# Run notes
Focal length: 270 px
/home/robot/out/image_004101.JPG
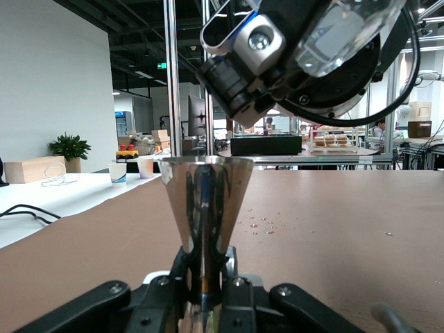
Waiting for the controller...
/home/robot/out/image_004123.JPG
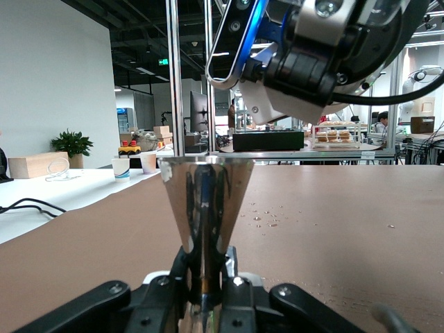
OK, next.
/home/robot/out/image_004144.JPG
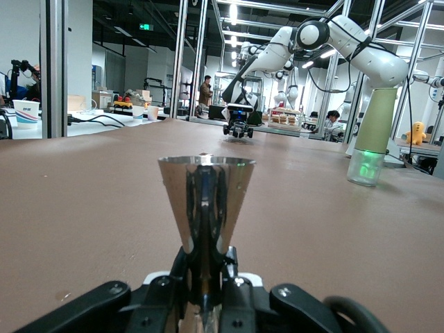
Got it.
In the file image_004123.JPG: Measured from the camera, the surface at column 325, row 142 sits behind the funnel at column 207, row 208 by 1911 mm.
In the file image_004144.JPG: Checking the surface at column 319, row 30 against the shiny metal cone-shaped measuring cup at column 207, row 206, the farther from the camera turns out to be the surface at column 319, row 30.
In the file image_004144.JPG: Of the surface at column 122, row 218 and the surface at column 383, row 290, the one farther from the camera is the surface at column 122, row 218.
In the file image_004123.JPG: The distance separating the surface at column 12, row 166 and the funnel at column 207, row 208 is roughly 1388 mm.
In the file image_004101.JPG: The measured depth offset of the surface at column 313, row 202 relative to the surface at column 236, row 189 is 587 mm.
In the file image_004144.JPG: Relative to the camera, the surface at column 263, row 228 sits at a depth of 344 mm.
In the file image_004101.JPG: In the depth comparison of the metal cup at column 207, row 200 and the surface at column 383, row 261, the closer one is the metal cup at column 207, row 200.
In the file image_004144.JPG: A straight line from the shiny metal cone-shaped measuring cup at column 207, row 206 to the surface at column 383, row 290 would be 232 mm long.
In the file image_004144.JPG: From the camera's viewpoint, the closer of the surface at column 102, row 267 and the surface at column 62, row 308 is the surface at column 62, row 308.
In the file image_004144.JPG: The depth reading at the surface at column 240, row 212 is 388 mm.
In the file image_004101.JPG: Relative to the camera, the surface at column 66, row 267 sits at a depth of 398 mm.
